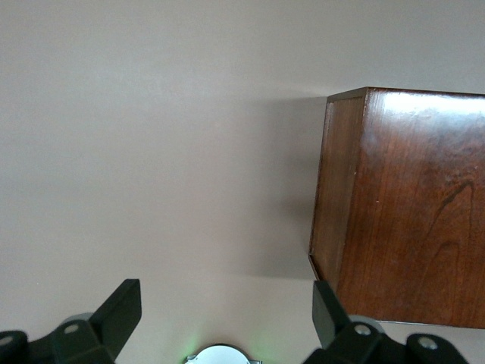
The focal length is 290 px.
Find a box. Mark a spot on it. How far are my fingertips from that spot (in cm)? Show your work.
Where the fingertips would meet: at (226, 296), depth ≈ 16.4 cm
Box: at (409, 205), depth ≈ 40.9 cm
Forward = object depth − fingertip depth = 40.9 − 16.4 = 24.5 cm
Right of the fingertips ≈ 24.1 cm
Down from the fingertips ≈ -3.3 cm
Distance = √(forward² + right² + down²) = √(24.5² + 24.1² + (-3.3)²) = 34.5 cm
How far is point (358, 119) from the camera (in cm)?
40.6
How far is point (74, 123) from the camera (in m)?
0.605
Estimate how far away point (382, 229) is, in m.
0.418
